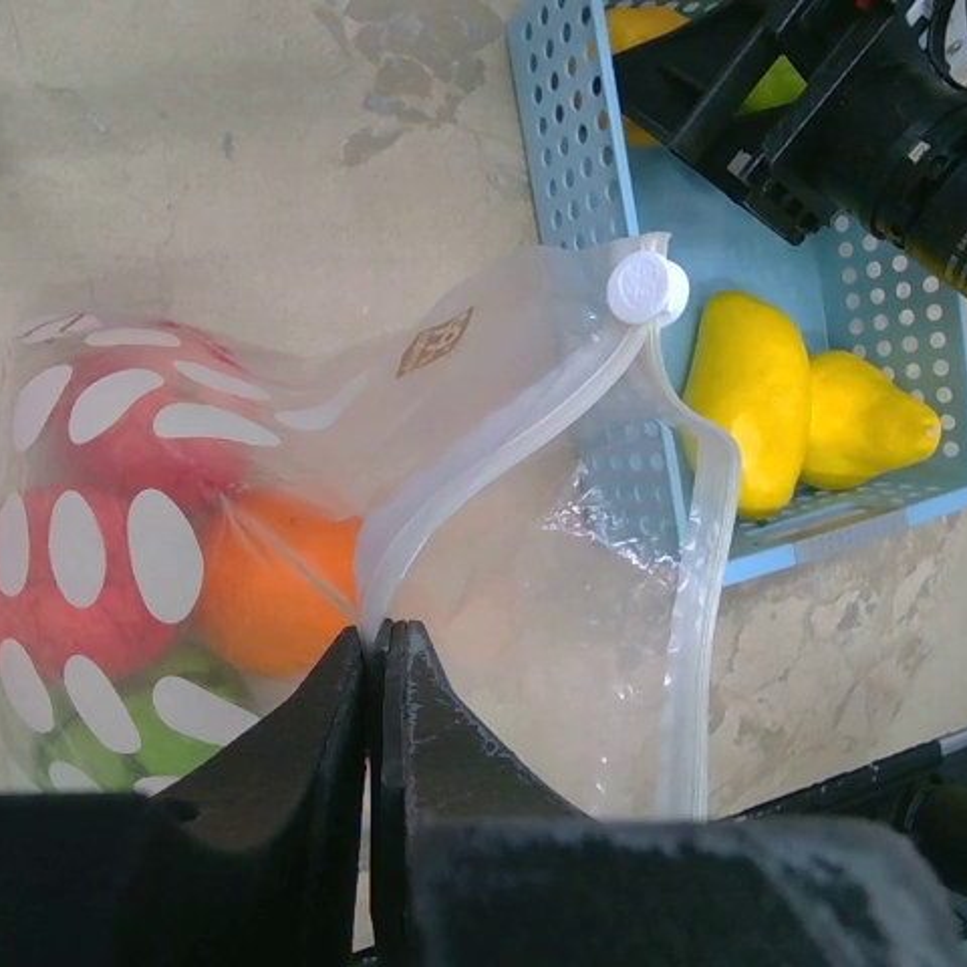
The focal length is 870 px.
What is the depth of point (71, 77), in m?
0.348
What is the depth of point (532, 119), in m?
0.421
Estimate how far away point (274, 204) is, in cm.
38.3
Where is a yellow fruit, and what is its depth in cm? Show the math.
Pixel: (873, 424)
Edges: (869, 478), (878, 370)
Span in pixels = √((878 - 869)² + (478 - 370)²) = 108 px
Actual span ≈ 5.7 cm
Distance = focal length · actual span / span in pixels = 870 · 5.7 / 108 = 45.9 cm
